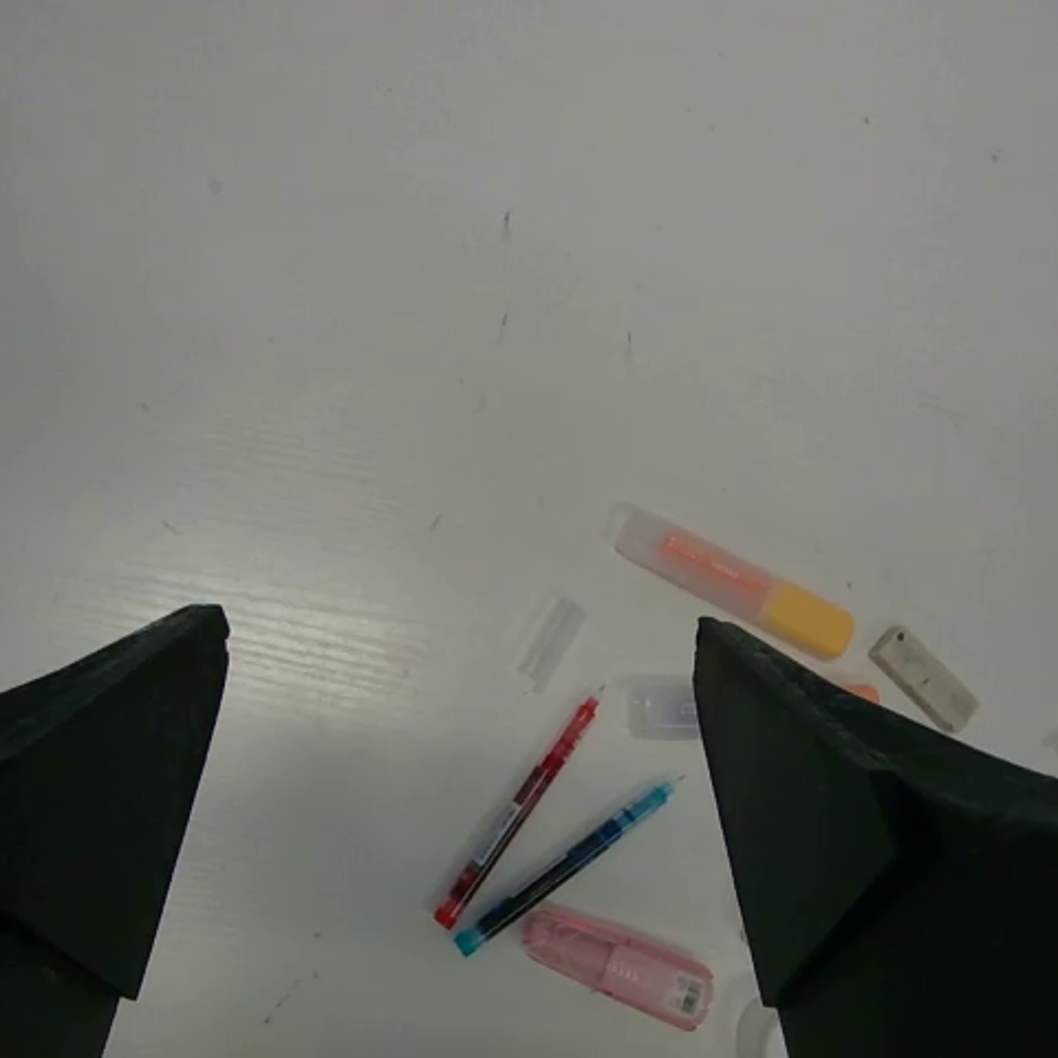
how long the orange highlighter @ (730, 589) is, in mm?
120 millimeters.
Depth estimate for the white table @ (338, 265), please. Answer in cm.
41.5 centimeters.
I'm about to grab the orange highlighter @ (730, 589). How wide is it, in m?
0.025 meters.
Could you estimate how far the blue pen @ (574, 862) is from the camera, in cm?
37.2 centimeters.
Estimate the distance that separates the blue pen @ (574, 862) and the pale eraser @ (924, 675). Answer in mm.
192 millimeters.
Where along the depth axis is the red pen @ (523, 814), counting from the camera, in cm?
37.4 centimeters.
